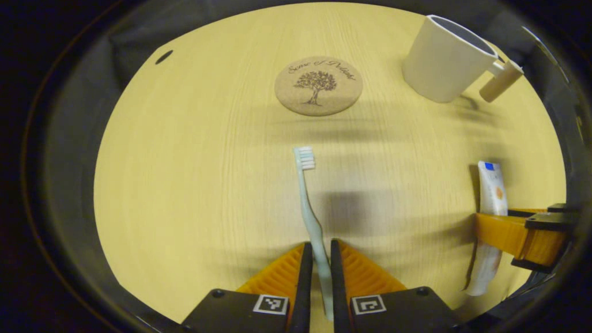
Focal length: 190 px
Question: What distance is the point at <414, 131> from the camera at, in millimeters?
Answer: 149 millimeters

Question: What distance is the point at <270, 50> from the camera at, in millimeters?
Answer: 204 millimeters

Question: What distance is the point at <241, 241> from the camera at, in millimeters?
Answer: 150 millimeters

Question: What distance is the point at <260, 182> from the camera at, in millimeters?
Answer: 160 millimeters

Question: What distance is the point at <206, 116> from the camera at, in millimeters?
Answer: 188 millimeters

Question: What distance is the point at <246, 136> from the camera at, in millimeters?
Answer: 173 millimeters

